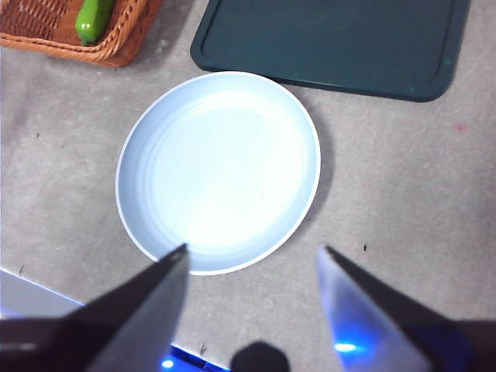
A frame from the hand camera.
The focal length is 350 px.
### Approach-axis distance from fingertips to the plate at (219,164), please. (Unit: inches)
8.9 inches.

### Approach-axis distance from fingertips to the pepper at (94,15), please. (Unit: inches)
13.3 inches.

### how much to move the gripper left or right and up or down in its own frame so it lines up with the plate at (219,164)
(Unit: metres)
0.035 metres to the left, 0.034 metres down.

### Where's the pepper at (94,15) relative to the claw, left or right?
Left.

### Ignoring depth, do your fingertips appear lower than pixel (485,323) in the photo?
No.

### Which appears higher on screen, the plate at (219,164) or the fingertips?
The plate at (219,164).

